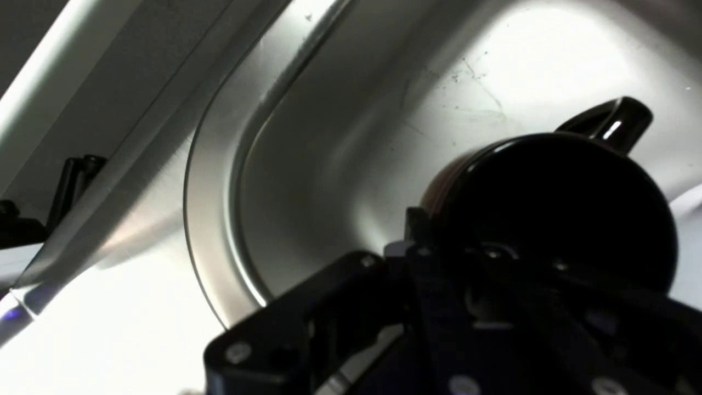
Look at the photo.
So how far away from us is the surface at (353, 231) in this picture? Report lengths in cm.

From the viewpoint of this photo, the surface at (353, 231) is 34.1 cm away.

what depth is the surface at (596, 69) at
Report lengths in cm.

The surface at (596, 69) is at a depth of 31.6 cm.

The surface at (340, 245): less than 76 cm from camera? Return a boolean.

True

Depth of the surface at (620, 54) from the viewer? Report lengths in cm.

Looking through the camera, the surface at (620, 54) is about 31.2 cm away.

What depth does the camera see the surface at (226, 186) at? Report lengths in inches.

The camera is separated from the surface at (226, 186) by 8.7 in.

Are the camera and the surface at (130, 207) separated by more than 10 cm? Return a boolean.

True

